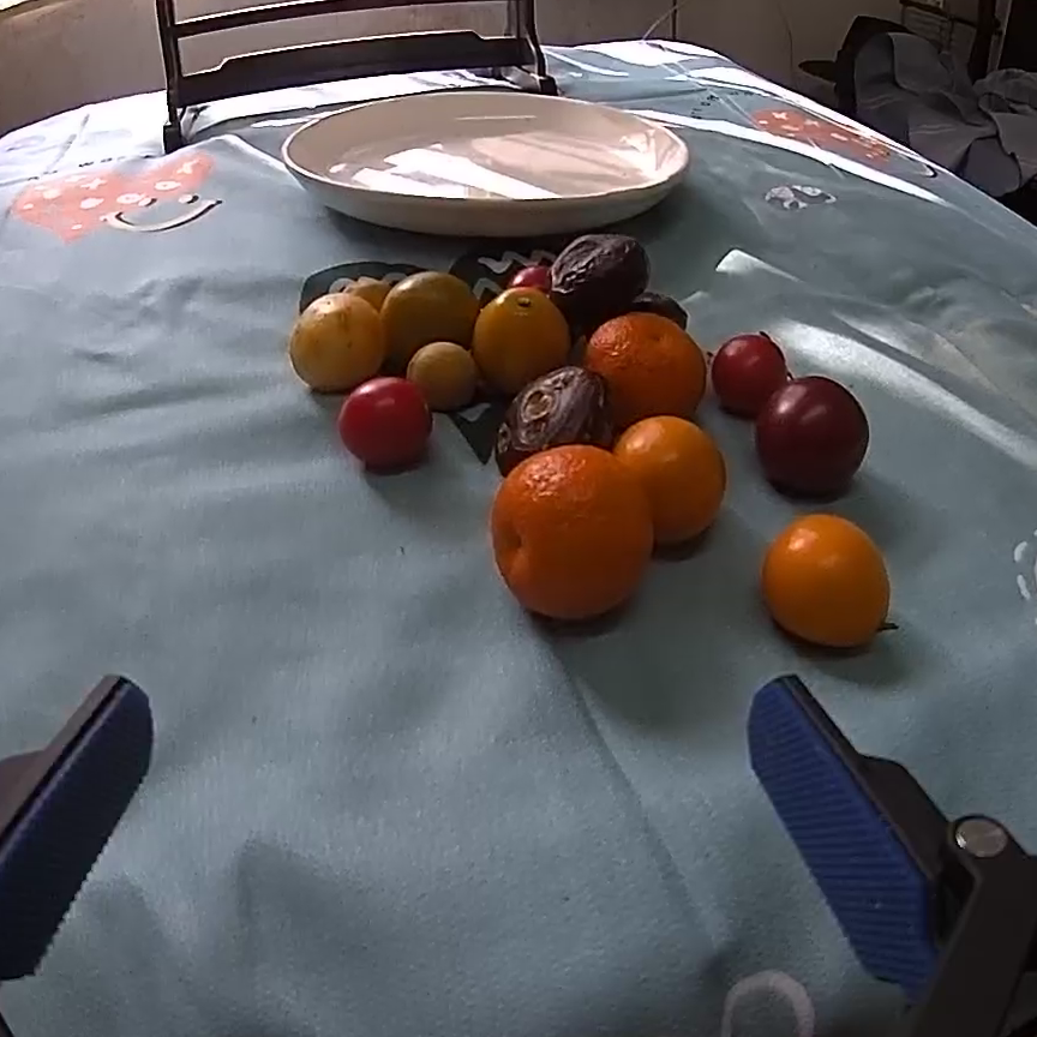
Across the image, toward the white plate at [469, 160], which way does the small orange at [676, 459] need to go? Left or right? left
Regarding the picture, is the large orange at [569, 513] down or up from the white plate at [469, 160]? down
Hey, can you tell me if the large orange at [569, 513] is wider than 6.4 cm? Yes or no? no
